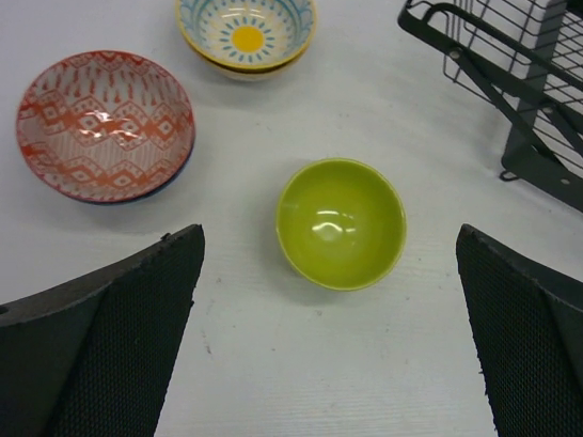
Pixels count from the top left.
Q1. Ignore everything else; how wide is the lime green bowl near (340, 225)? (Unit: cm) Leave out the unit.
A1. 11.0

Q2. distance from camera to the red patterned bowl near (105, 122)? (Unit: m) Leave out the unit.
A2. 0.348

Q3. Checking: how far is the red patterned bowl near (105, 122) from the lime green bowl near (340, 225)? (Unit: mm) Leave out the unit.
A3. 221

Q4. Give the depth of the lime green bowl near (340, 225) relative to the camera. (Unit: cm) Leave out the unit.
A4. 38.7

